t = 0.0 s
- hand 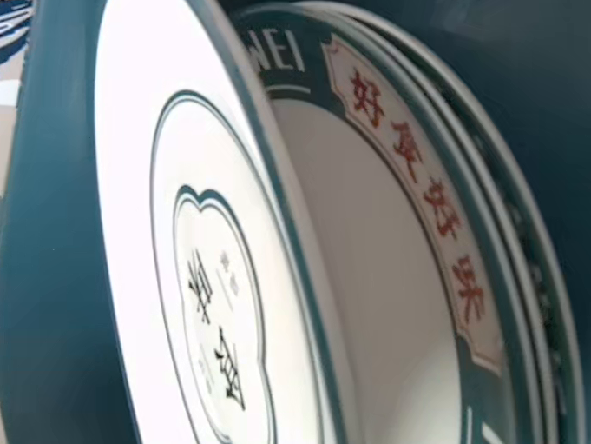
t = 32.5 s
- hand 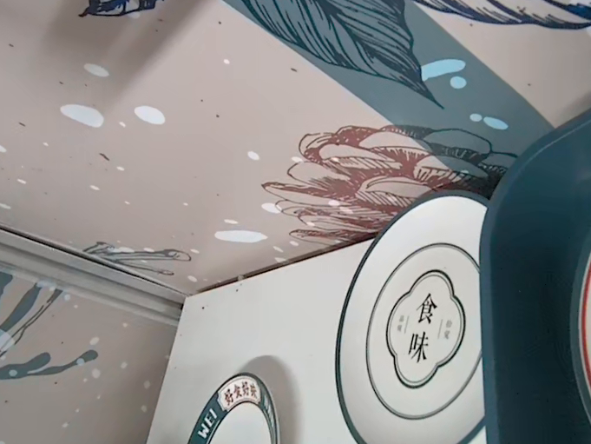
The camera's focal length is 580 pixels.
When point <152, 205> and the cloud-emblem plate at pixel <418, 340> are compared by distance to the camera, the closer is the cloud-emblem plate at pixel <418, 340>.
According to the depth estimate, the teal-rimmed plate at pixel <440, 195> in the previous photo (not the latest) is 0.110 metres from the camera.
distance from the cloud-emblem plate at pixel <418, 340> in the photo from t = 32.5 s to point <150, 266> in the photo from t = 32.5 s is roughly 0.461 metres
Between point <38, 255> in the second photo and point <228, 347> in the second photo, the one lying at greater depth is point <38, 255> in the second photo.
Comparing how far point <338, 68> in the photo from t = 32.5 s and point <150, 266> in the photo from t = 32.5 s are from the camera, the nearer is point <338, 68> in the photo from t = 32.5 s.
